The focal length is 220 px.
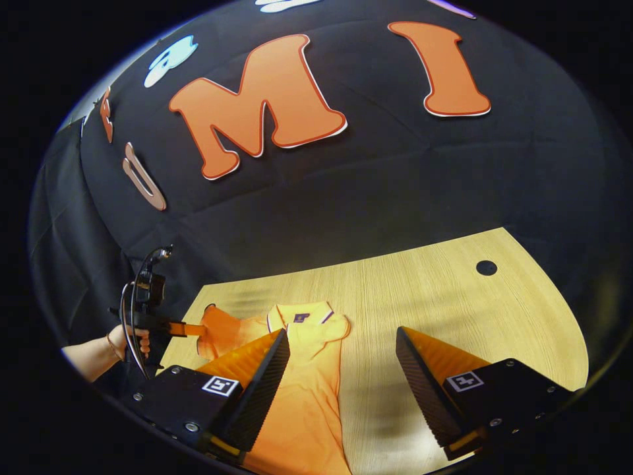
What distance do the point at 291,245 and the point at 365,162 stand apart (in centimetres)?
31.7

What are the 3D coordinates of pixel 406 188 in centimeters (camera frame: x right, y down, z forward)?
(19.2, -12.2, 41.8)

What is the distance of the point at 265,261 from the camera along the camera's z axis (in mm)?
644

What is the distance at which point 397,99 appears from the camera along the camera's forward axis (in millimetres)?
287

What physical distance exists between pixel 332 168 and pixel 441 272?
36.3 cm

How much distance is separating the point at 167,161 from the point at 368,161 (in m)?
0.513

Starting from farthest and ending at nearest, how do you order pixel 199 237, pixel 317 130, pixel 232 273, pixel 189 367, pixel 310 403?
pixel 232 273, pixel 199 237, pixel 189 367, pixel 317 130, pixel 310 403

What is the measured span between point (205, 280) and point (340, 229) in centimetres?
60.5

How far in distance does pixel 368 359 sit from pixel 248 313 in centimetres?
37.3

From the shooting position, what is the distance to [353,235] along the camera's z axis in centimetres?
53.2

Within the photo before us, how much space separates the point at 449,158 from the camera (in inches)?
13.66

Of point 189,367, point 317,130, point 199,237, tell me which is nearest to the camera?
point 317,130

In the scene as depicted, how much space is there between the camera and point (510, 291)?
0.941 feet

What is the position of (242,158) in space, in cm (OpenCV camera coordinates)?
(-16.5, -19.4, 41.6)

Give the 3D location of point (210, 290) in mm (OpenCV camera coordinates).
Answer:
(-429, 234, 748)

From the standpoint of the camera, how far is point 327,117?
1.095 ft

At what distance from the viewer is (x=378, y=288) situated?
0.472 metres

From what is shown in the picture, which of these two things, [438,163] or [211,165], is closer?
[438,163]

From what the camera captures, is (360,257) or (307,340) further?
(360,257)

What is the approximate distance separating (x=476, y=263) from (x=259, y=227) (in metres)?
0.562

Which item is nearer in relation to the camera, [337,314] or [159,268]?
[337,314]

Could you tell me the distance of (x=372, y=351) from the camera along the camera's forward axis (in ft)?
1.080

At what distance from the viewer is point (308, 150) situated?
0.389 m
